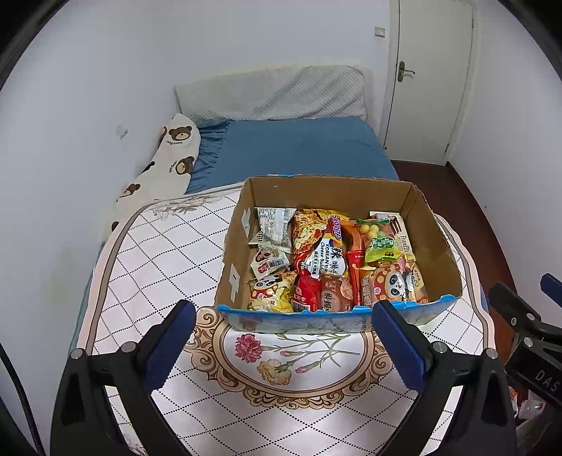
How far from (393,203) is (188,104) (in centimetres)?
169.8

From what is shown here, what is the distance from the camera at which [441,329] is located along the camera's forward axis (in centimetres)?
27.7

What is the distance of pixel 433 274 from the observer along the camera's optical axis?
0.295 metres

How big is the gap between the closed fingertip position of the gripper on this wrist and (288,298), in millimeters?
187

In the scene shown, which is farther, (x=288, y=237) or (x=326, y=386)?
(x=288, y=237)

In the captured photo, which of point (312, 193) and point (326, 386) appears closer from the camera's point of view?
point (326, 386)

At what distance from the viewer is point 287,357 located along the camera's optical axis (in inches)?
11.44

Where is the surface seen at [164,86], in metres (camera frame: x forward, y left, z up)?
(1.139, 0.876, 1.127)

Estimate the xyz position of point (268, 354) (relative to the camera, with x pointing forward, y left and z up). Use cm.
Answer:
(29.4, 1.9, -17.7)

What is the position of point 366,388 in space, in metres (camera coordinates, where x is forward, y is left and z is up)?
(0.254, -0.130, -0.232)

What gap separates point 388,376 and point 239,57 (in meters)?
1.813

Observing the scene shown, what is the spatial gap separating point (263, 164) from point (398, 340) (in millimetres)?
1177

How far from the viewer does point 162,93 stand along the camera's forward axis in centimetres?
115.0

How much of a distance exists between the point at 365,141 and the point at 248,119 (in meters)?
0.901

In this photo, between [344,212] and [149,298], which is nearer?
[149,298]

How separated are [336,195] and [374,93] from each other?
5.029ft

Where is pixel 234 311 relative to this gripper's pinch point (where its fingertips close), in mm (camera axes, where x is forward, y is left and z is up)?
(99, 53, -49)

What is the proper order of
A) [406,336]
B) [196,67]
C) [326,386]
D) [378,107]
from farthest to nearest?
1. [378,107]
2. [196,67]
3. [326,386]
4. [406,336]

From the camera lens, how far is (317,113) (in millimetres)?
1451

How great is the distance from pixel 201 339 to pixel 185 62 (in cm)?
178.9

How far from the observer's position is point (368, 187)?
381mm

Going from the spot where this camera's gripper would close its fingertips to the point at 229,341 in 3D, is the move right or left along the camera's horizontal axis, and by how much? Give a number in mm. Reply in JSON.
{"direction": "left", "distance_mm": 81}

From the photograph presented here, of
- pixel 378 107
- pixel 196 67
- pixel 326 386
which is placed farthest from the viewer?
pixel 378 107

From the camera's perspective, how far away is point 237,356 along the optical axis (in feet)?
0.956

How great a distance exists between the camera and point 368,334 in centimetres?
30.1

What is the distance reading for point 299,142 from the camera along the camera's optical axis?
125.5 centimetres

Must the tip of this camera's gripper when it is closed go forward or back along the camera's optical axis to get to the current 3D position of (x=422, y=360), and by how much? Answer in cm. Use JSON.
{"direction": "back", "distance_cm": 7.4}
